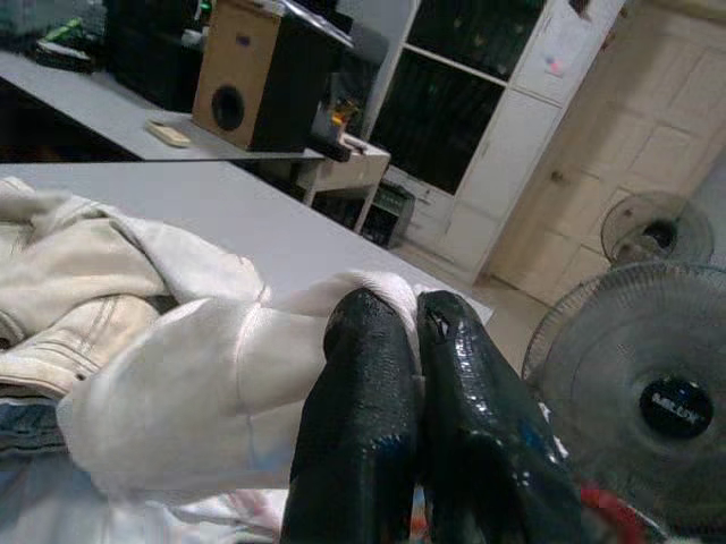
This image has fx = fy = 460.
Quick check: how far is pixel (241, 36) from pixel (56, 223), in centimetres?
90.7 cm

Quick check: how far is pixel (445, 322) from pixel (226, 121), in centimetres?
121.3 cm

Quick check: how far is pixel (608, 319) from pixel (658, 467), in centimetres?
24.8 cm

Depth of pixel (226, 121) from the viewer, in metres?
About 1.166 m from the camera.

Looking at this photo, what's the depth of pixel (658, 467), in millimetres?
Maybe 752 mm.

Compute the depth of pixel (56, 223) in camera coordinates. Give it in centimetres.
That's 35.5 cm.

